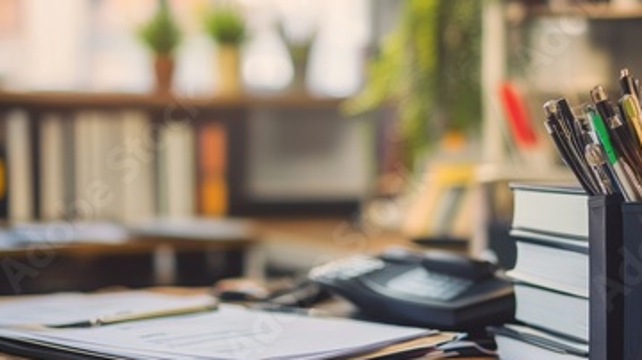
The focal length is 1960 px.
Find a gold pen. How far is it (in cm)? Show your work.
Position in the image: (138, 316)
Endpoints: (36, 327), (218, 305)
Size in the image = sqrt((218 - 36)^2 + (327 - 305)^2) = 183 px
Physical size ≈ 12.8 cm
Distance = focal length * physical size / size in the image = 1960 * 12.8 / 183 = 137.1 cm
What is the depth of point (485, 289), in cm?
134.4
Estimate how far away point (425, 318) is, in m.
1.34
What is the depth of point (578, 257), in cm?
112.9
